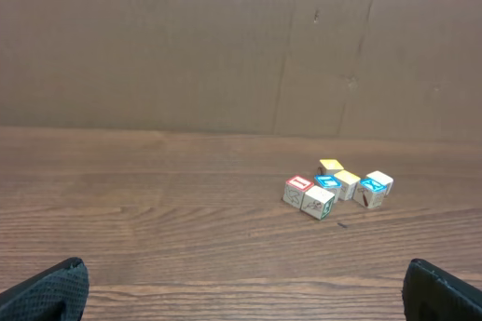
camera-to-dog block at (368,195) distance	430 mm
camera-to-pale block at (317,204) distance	394 mm
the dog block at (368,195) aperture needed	40 mm
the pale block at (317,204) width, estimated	37 mm
